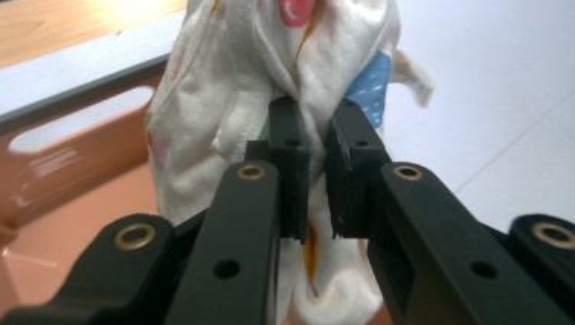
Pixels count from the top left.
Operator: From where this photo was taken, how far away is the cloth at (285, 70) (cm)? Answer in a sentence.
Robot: The cloth at (285, 70) appears at a camera distance of 10.0 cm.
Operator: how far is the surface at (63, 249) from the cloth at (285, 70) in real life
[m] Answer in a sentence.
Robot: distance from the cloth at (285, 70) to the surface at (63, 249) is roughly 0.215 m
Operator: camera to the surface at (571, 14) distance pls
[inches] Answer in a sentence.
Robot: The depth of the surface at (571, 14) is 17.9 in.
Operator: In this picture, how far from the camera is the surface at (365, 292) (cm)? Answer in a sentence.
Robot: The depth of the surface at (365, 292) is 10.8 cm.
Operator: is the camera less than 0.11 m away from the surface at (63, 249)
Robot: no
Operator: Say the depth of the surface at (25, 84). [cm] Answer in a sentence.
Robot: From the viewpoint of this photo, the surface at (25, 84) is 26.1 cm away.
